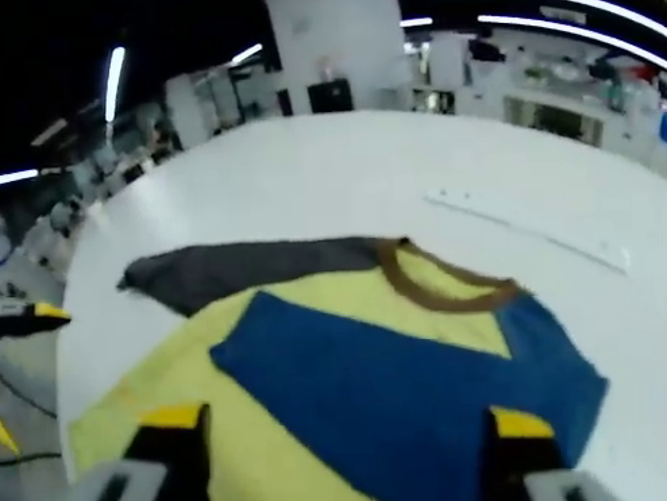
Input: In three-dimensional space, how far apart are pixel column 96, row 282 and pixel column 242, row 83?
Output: Measured point to point, pixel column 96, row 282 and pixel column 242, row 83 are 5.731 meters apart.
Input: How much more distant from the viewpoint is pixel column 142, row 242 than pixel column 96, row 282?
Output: Depth-wise, pixel column 142, row 242 exceeds pixel column 96, row 282 by 0.082 meters.
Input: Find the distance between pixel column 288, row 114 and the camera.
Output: The camera sees pixel column 288, row 114 at a depth of 3.062 meters.
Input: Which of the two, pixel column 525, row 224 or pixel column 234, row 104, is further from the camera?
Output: Out of pixel column 525, row 224 and pixel column 234, row 104, the one further from the camera is pixel column 234, row 104.
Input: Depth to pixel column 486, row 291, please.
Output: The distance between the camera and pixel column 486, row 291 comes out to 0.223 meters.
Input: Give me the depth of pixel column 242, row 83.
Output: Pixel column 242, row 83 is at a depth of 4.784 meters.
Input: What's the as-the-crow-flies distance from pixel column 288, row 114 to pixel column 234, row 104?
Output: Measured point to point, pixel column 288, row 114 and pixel column 234, row 104 are 2.846 meters apart.
